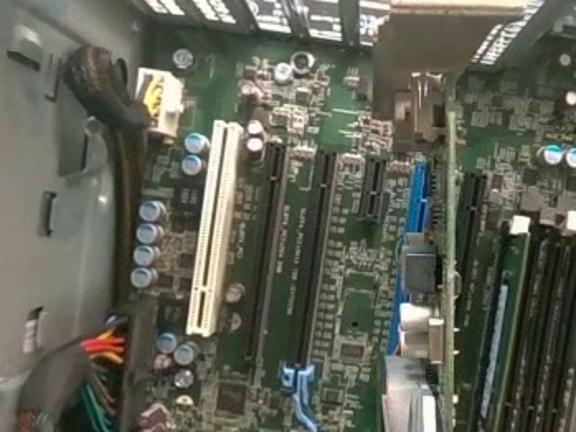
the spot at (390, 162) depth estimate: 26.9 cm
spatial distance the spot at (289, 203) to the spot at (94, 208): 7.5 cm
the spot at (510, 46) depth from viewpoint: 22.8 cm
